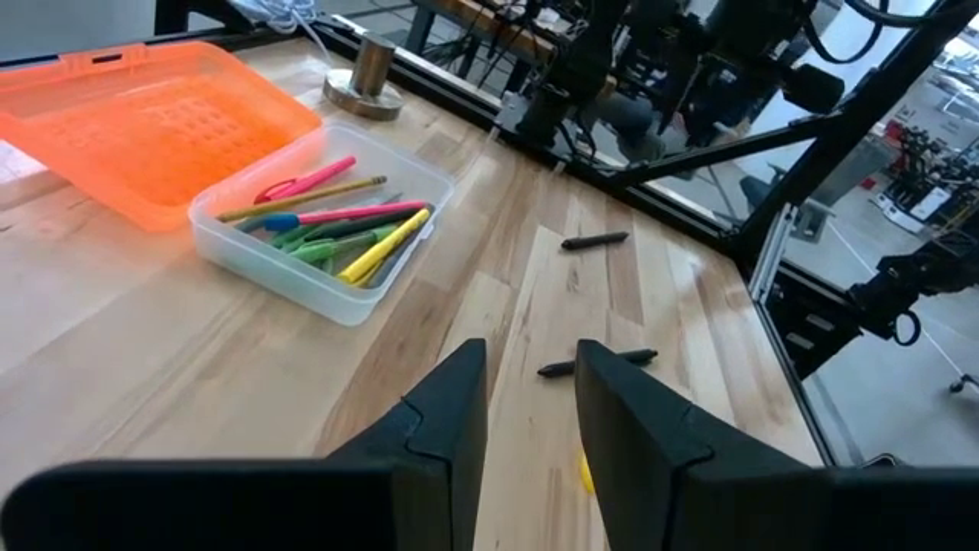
Right now, the green pen at 321,250 is 27.6 centimeters from the gripper tips.
The gap from the gripper tips to the pink pen at 294,185 is around 35.1 centimeters.
